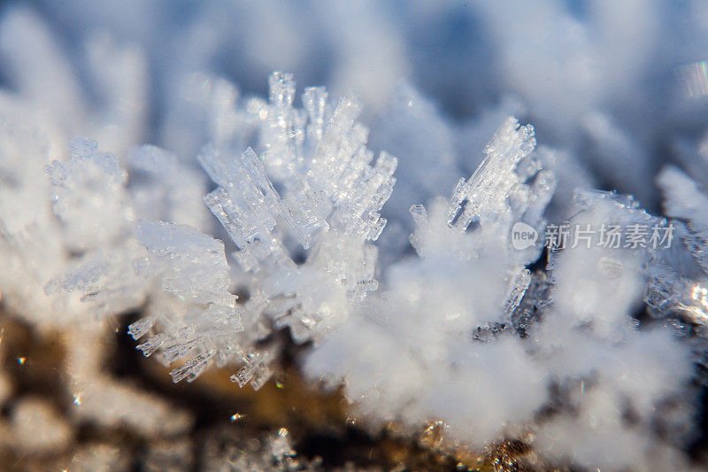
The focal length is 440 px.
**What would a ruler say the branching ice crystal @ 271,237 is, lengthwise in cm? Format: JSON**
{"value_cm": 1.3}

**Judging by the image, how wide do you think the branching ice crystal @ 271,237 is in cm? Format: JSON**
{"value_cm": 0.8}

